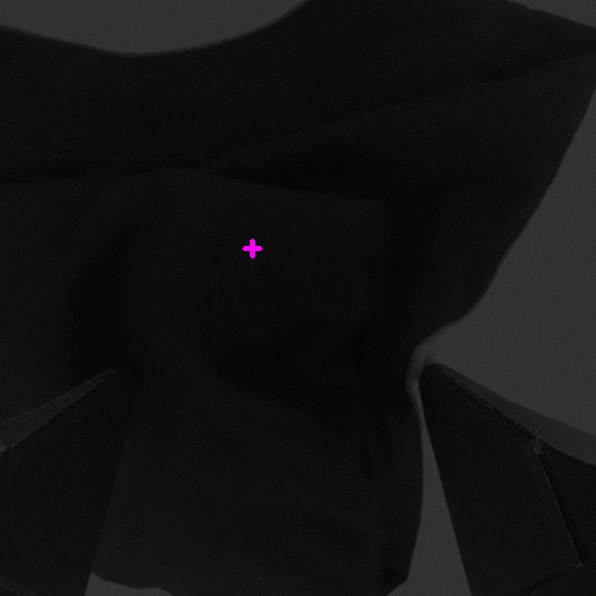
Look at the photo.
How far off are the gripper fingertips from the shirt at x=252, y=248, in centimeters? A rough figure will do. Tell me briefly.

About 4cm from the shirt at x=252, y=248.

